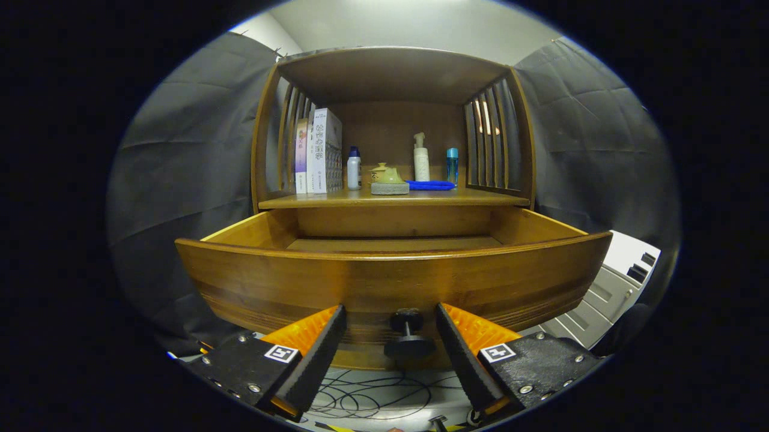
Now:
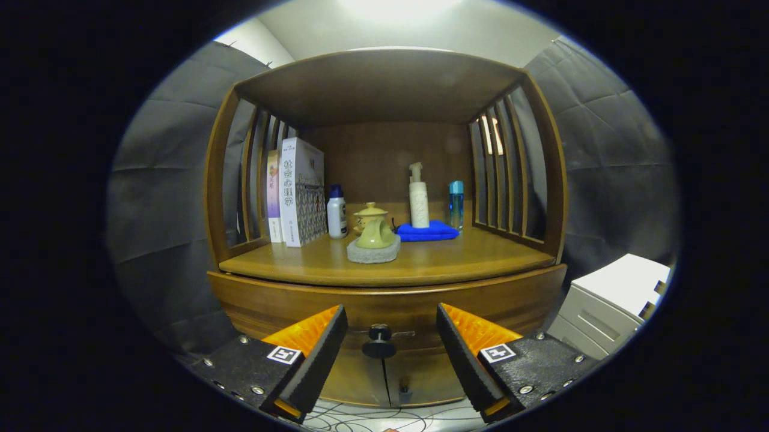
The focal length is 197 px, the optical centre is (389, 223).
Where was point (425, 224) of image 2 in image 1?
[427, 180]
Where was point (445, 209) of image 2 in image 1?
[442, 171]
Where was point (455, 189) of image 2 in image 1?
[451, 154]
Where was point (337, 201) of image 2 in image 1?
[356, 159]
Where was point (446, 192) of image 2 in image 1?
[443, 157]
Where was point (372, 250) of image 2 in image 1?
[392, 184]
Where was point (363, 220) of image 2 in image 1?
[376, 175]
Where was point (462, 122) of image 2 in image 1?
[459, 104]
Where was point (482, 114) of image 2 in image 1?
[475, 98]
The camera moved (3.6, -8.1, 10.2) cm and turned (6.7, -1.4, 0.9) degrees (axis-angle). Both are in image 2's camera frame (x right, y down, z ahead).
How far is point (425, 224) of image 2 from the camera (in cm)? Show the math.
Same point in image 1: (427, 180)
Lens distortion: too large to triangulate
Depth by eye ≈ 47.0 cm
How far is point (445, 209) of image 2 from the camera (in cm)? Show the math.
Same point in image 1: (442, 171)
Lens distortion: too large to triangulate
Depth by eye ≈ 55.8 cm
